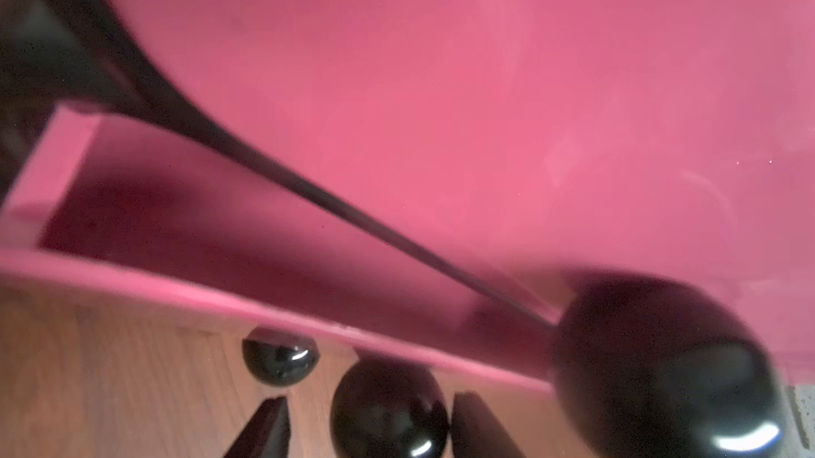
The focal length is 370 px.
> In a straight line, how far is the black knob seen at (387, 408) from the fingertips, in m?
0.011 metres.
